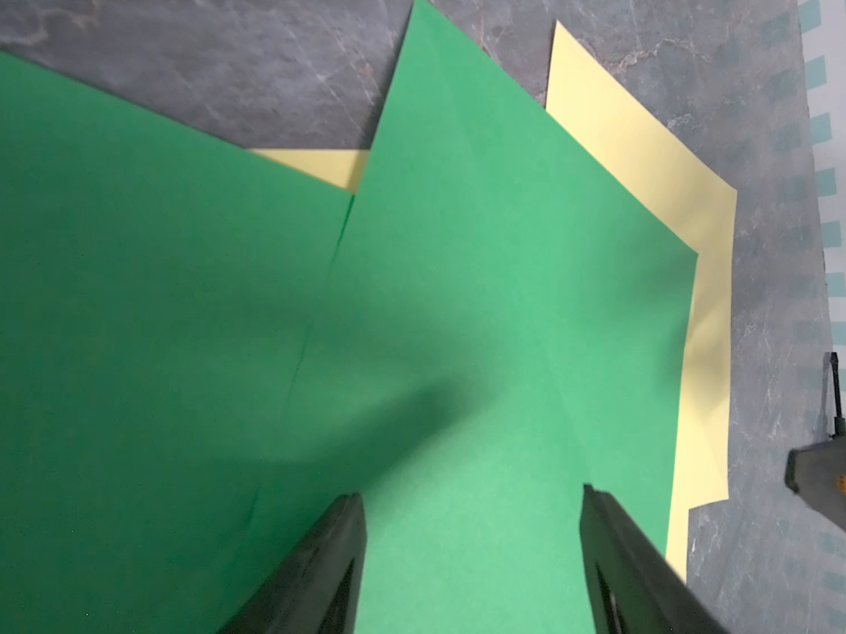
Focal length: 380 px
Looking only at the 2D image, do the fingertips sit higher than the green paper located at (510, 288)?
no

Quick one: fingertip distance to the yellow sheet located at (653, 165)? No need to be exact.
183 millimeters

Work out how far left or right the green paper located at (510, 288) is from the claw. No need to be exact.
right 16 millimeters

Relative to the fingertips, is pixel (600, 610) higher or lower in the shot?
lower

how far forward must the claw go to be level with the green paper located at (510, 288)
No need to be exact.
56 millimeters

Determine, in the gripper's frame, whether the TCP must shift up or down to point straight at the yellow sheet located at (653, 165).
up

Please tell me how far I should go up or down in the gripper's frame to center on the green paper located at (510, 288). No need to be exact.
up 34 millimeters

